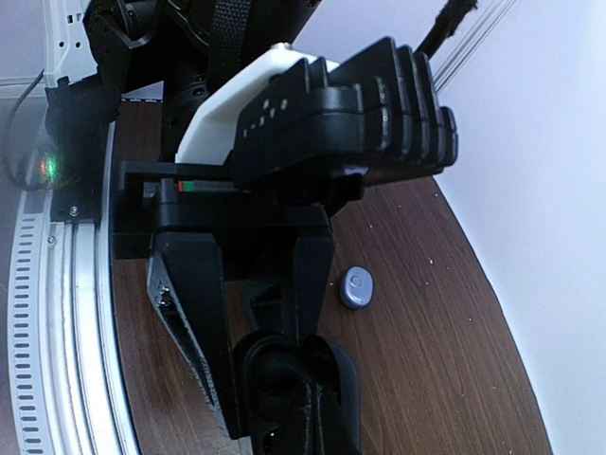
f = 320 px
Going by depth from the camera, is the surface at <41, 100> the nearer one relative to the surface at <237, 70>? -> Nope.
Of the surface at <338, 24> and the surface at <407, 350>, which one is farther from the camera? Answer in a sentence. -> Depth comparison of the surface at <407, 350> and the surface at <338, 24>: the farther is the surface at <338, 24>.
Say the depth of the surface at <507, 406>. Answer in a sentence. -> The depth of the surface at <507, 406> is 0.46 m.
